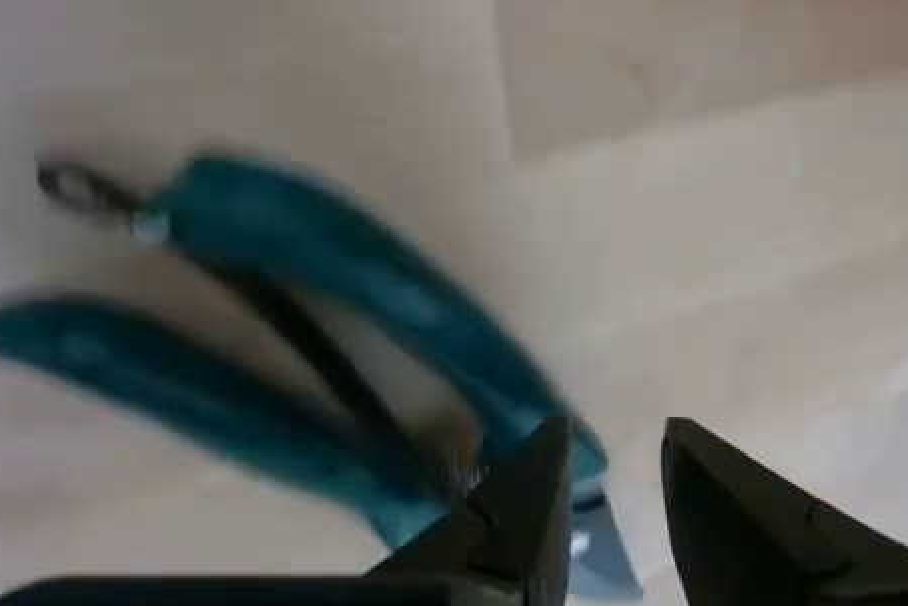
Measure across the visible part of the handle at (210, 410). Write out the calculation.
Real span: about 1.4 cm
Edge pixels: (196, 440), (233, 364)
Span in pixels = sqrt((233 - 196)^2 + (440 - 364)^2) = 85 px
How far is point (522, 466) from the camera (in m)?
0.08
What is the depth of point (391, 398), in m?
0.13
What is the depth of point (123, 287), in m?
0.10
